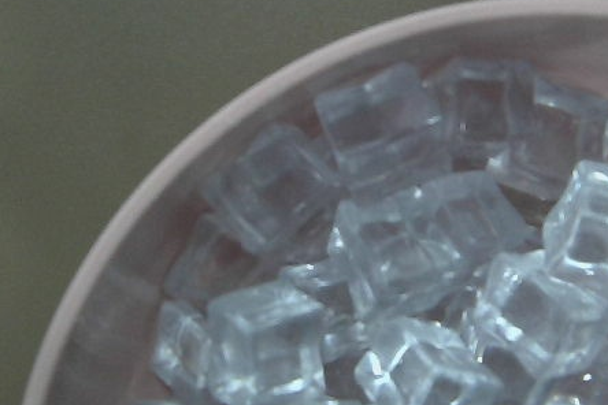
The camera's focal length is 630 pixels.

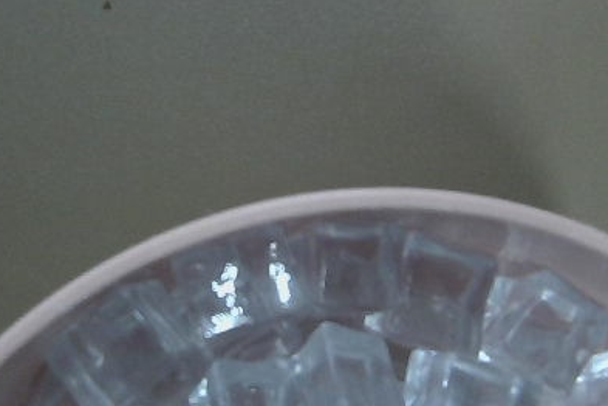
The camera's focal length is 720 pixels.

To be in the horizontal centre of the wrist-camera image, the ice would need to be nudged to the left.
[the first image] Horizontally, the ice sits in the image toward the right.
